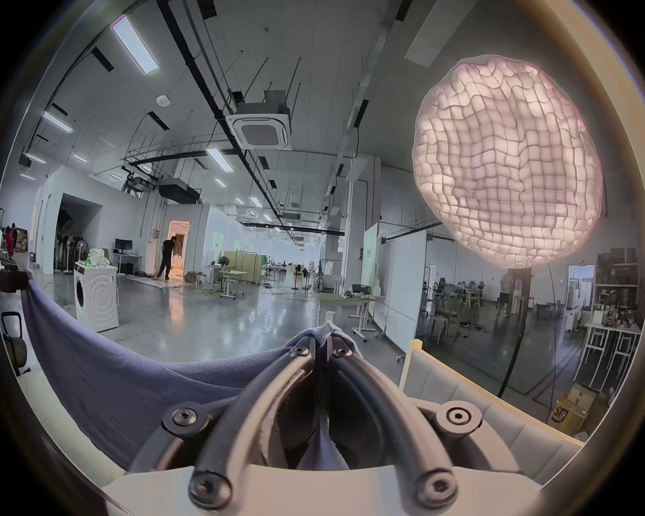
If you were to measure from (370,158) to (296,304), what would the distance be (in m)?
5.381

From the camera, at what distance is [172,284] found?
4969mm

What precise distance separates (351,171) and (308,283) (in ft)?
13.668

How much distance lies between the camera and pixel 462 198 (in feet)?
2.082

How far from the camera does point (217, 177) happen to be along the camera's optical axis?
629.5cm

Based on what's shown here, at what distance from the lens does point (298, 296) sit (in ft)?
20.626

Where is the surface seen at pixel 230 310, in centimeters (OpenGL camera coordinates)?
(-205.1, -117.8, -385.7)

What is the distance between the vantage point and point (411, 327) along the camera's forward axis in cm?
232.6

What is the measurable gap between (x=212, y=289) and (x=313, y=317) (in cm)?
355.0

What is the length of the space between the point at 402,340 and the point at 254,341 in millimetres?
2212

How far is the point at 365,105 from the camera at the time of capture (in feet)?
11.166

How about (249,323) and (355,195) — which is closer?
(249,323)

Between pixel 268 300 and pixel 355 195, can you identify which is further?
pixel 355 195

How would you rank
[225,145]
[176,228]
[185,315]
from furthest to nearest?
[176,228] → [225,145] → [185,315]

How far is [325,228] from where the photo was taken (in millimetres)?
7306

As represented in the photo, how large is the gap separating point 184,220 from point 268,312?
518.8 cm

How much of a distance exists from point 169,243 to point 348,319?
259.75 inches

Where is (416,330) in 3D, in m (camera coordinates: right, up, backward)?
(1.253, -0.957, -2.235)

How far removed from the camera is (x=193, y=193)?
5.773m

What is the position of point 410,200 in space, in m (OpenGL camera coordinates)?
(3.573, 2.353, -7.078)

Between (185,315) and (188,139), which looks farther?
(188,139)

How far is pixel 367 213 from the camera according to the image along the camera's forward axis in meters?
5.963

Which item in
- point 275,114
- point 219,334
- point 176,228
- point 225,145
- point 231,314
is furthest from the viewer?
point 176,228
